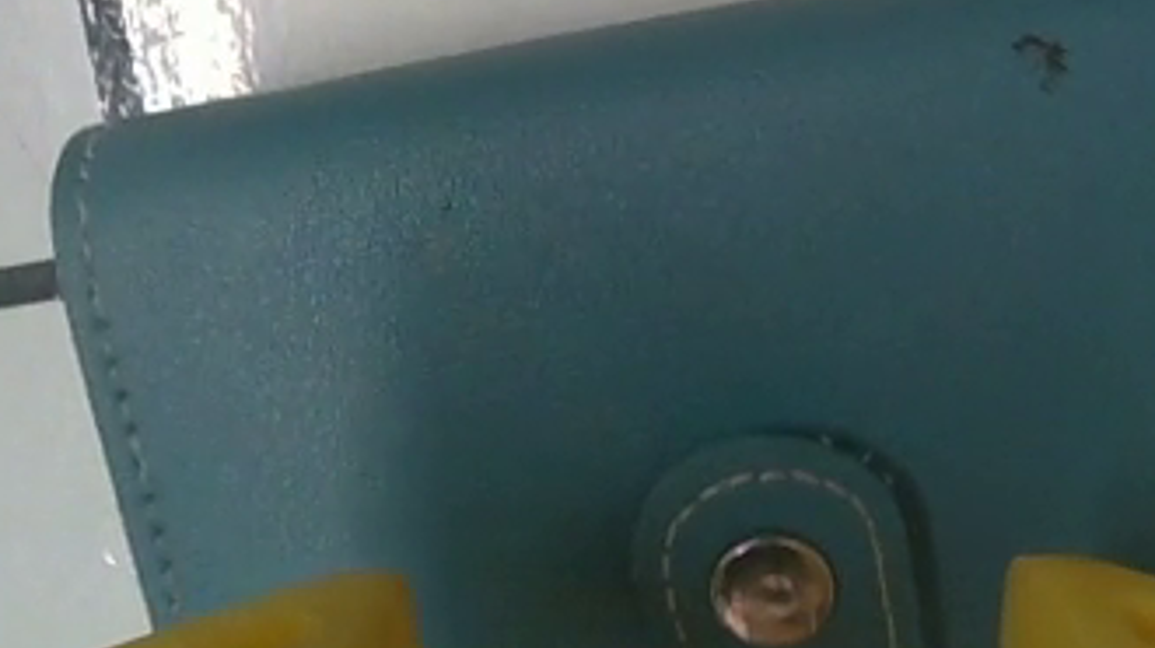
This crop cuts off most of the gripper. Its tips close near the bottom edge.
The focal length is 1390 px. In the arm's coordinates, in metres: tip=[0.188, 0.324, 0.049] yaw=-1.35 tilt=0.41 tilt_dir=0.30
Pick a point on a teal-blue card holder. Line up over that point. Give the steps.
Teal-blue card holder: at (747, 285)
Spot straight below the gripper: (710, 543)
Error right in the picture ≈ 0.003 m
Error up in the picture ≈ 0.021 m
Picture right, in the arm's axes = (cos(yaw), sin(yaw)) = (cos(-1.35), sin(-1.35)) = (0.219, -0.976)
Picture up, in the arm's axes = (-sin(yaw), cos(yaw)) = (0.976, 0.219)
Move = error right · picture right + error up · picture up = 0.003 · (0.219, -0.976) + 0.021 · (0.976, 0.219) = (0.021, 0.002) m
Target = tip + move = (0.188, 0.324) + (0.021, 0.002) = (0.209, 0.326) m
Distance to move = √(0.021² + 0.002²) = 0.021 m
Lined up before moving (within 0.02 m)? 0.021 ≥ 0.02, so no
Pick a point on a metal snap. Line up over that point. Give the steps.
Metal snap: at (775, 586)
Spot straight below the gripper: (710, 543)
Error right in the picture ≈ 0.004 m
Error up in the picture ≈ -0.003 m
Picture right, in the arm's axes = (cos(yaw), sin(yaw)) = (cos(-1.35), sin(-1.35)) = (0.219, -0.976)
Picture up, in the arm's axes = (-sin(yaw), cos(yaw)) = (0.976, 0.219)
Move = error right · picture right + error up · picture up = 0.004 · (0.219, -0.976) + (-0.003) · (0.976, 0.219) = (-0.002, -0.005) m
Target = tip + move = (0.188, 0.324) + (-0.002, -0.005) = (0.186, 0.319) m
Distance to move = √((-0.002)² + (-0.005)²) = 0.005 m
Lined up before moving (within 0.02 m)? 0.005 < 0.02, so yes
